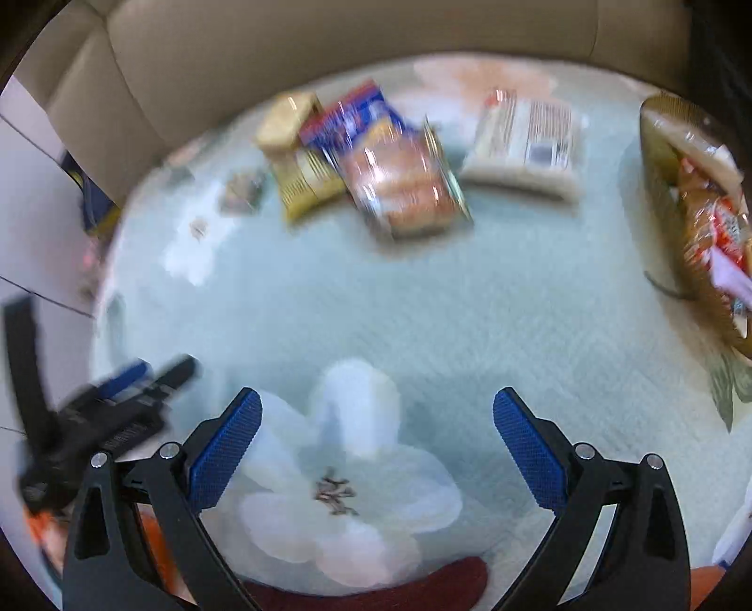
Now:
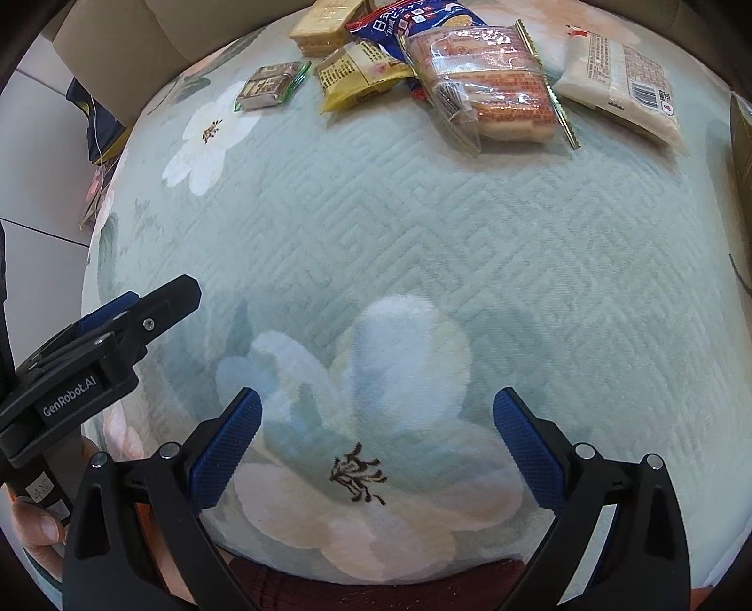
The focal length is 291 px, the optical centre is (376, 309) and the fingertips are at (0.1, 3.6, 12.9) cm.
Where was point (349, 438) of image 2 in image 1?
[324, 465]
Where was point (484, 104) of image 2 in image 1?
[394, 212]
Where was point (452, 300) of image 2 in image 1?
[384, 360]
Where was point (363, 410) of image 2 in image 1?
[332, 443]
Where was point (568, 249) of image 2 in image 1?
[469, 309]
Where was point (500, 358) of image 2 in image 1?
[421, 397]
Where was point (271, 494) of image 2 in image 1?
[268, 517]
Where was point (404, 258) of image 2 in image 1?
[348, 333]
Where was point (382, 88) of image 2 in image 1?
[326, 198]
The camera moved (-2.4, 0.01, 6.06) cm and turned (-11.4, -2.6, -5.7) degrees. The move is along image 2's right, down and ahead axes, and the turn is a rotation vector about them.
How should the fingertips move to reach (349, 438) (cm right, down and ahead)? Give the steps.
Match in image 1: (324, 465)
Lens distortion: too large to triangulate
Estimated depth ≈ 14.4 cm
Right of the camera ≈ -1.4 cm
Down from the camera ≈ 6.9 cm
Offset = (right, down, depth) - fingertips = (-1.4, 6.9, 14.4) - (0.1, 3.6, 12.9) = (-1.5, 3.3, 1.5) cm
Between the fingers? no
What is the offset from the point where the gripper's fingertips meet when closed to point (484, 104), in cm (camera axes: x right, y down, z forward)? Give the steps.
Match in image 1: (394, 212)
Lens distortion: too large to triangulate
Estimated depth ≈ 10.7 cm
Right of the camera ≈ 5.2 cm
Down from the camera ≈ -9.9 cm
Offset = (right, down, depth) - fingertips = (5.2, -9.9, 10.7) - (0.1, 3.6, 12.9) = (5.1, -13.5, -2.2) cm
Between the fingers? no
